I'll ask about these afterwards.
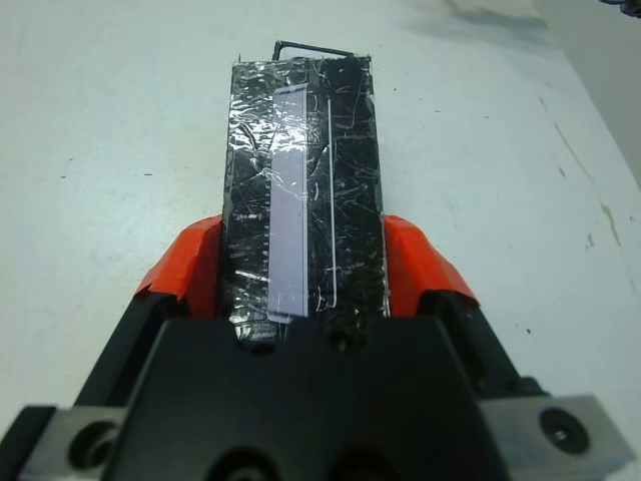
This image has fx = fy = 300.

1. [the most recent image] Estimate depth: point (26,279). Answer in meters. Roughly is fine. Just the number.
0.12
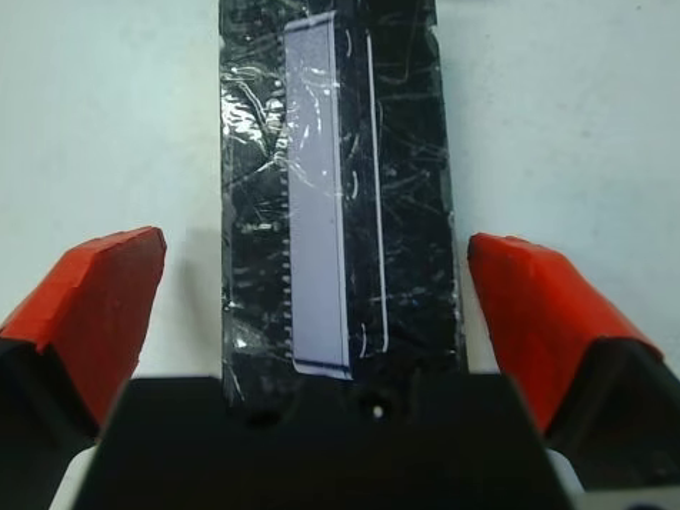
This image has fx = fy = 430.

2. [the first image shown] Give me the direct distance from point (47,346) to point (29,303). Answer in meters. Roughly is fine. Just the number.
0.02
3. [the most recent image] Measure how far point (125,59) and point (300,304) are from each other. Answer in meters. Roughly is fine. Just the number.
0.12
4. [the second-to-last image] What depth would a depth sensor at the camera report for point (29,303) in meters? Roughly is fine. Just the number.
0.12
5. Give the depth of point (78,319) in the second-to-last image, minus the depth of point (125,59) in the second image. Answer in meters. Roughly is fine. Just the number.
-0.04
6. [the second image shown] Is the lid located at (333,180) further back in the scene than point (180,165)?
no
